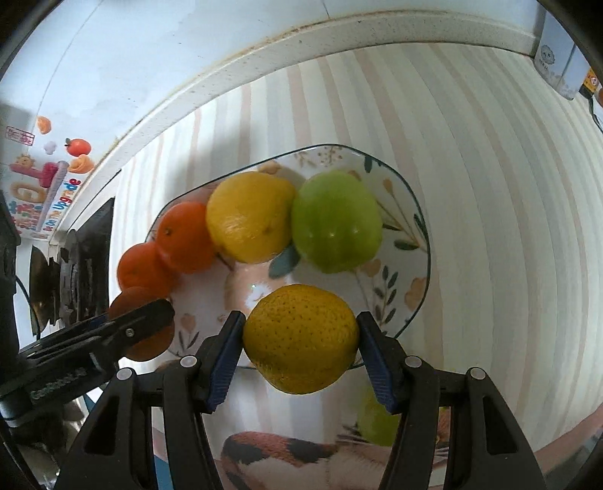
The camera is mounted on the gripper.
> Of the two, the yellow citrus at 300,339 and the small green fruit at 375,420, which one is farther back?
The small green fruit
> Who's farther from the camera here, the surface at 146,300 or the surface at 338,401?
The surface at 338,401
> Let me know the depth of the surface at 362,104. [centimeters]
Roughly 17.8cm
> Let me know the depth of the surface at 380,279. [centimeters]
Roughly 15.1cm
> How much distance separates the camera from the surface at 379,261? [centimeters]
Roughly 15.2cm
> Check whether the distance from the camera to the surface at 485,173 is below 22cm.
Yes
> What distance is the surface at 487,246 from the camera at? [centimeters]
Roughly 13.2cm
